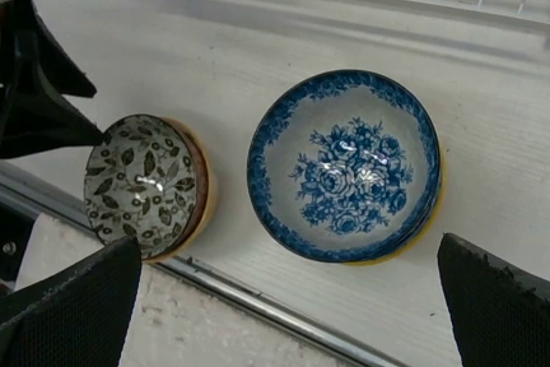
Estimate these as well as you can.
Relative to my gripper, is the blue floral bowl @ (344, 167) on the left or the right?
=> right
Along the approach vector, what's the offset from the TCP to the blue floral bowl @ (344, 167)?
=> 13.3 cm
